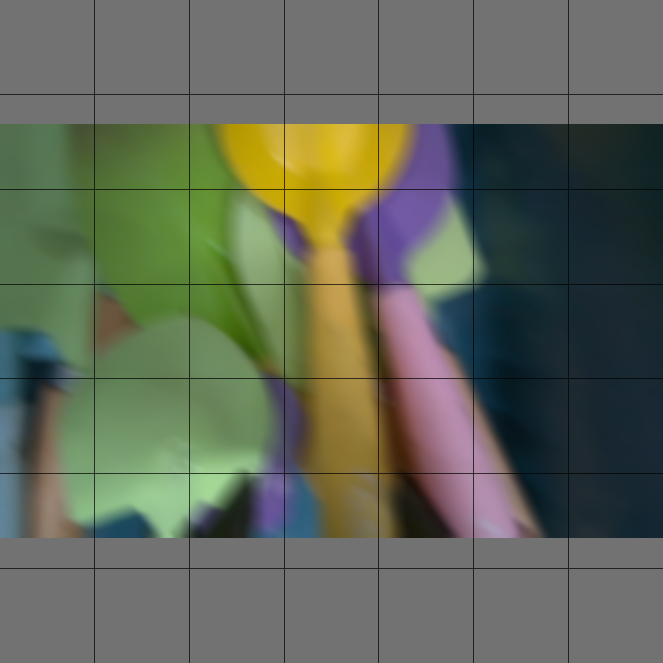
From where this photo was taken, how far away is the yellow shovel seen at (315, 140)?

Around 9.1 cm.

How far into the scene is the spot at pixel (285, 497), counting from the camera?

Around 13.4 cm.

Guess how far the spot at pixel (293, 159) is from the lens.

Around 9.2 cm.

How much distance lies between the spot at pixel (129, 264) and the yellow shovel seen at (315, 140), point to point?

Around 8.0 cm.

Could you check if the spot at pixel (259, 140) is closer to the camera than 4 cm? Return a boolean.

False

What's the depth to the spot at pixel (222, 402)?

Around 10.8 cm.

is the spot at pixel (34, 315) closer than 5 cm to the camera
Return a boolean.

False

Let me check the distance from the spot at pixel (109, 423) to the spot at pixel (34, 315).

Around 5.7 cm.

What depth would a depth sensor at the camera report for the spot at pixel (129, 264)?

Around 9.9 cm.

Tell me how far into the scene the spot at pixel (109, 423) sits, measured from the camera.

Around 9.7 cm.

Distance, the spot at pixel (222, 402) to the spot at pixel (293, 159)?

Around 9.0 cm.

